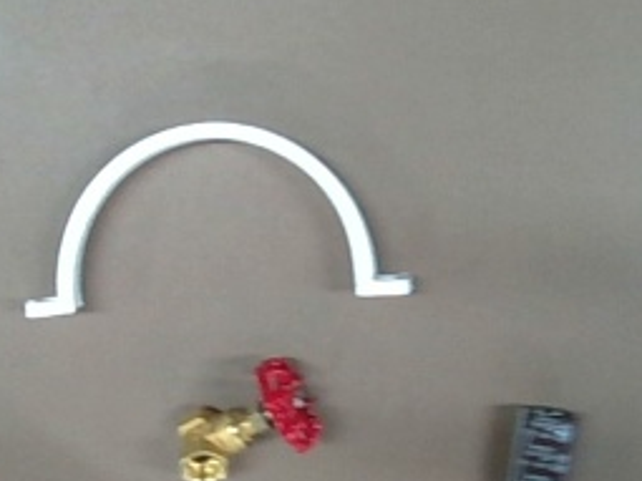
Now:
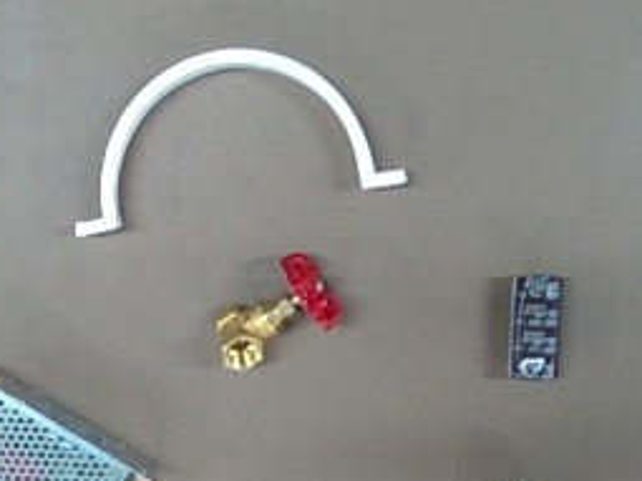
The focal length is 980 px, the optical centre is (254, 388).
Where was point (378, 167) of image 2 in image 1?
[380, 269]
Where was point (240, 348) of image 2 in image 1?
[201, 461]
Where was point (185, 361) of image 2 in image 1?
[141, 462]
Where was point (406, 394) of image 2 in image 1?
out of view
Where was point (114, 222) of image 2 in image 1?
[72, 303]
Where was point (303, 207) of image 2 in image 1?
[289, 305]
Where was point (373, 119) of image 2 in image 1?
[378, 215]
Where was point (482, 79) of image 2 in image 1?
[507, 180]
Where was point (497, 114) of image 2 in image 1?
[520, 222]
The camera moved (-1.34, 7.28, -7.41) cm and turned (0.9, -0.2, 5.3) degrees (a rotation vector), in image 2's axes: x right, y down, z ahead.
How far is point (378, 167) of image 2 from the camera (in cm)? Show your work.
Same point in image 1: (380, 269)
Lens distortion: small
Corrected for the turn = (380, 269) rotated by (-0.9, 0.2, -5.3) degrees = (372, 273)
Shift in y = 273 - 167 = 106 px
Pixels from centre = 273 - 388 = -115 px
Depth = (focal length · move down - pixels from centre · move ahead) / shift = (980 · 7.28 - (-115) · (-7.41)) / 106 = (7134.4 - 852.15) / 106 = 6282.25 / 106 = 59.3 cm
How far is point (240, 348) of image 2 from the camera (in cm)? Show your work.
Same point in image 1: (201, 461)
Lens distortion: small
Corrected for the turn = (201, 461) rotated by (-0.9, 0.2, -5.3) degrees = (212, 481)
Shift in y = 481 - 348 = 133 px
Pixels from centre = 481 - 388 = 93 px
Depth = (focal length · move down - pixels from centre · move ahead) / shift = (980 · 7.28 - 93 · (-7.41)) / 133 = (7134.4 - (-689.13)) / 133 = 7823.53 / 133 = 58.8 cm
